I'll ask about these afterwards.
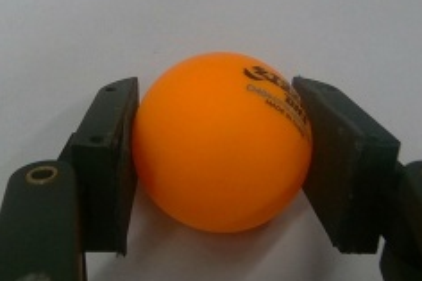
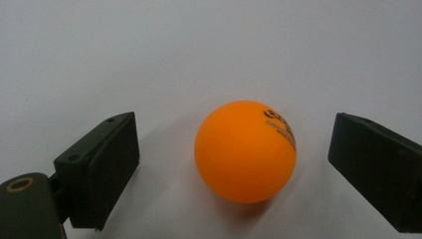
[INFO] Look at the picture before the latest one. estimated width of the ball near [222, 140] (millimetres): 34
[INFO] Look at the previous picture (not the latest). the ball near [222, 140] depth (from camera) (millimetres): 65
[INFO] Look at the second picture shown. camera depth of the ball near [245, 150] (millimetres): 73
